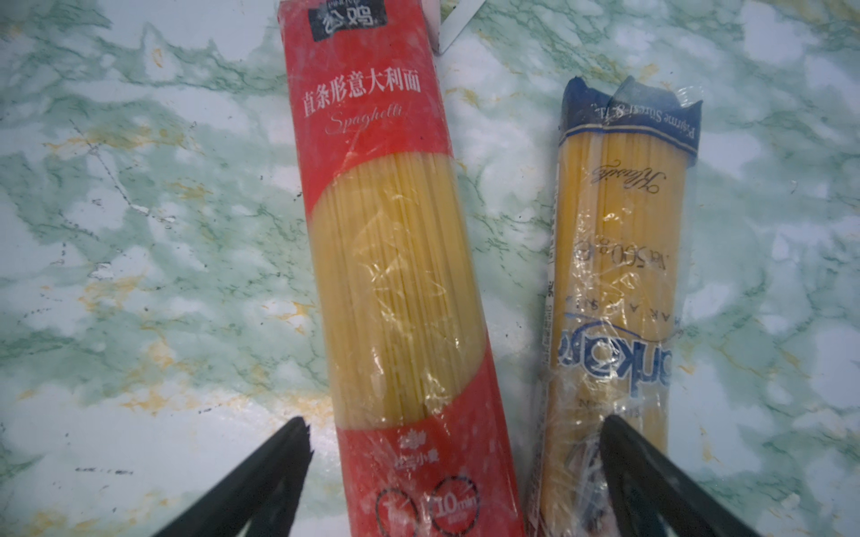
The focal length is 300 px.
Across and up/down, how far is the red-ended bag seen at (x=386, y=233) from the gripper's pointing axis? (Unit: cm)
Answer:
2.8 centimetres to the left, then 3.6 centimetres up
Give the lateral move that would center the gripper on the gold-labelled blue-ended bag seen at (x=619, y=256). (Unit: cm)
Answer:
7.8 centimetres to the right
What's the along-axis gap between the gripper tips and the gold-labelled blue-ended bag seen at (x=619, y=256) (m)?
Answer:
around 0.063 metres
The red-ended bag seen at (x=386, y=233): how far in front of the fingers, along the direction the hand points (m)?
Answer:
around 0.067 metres
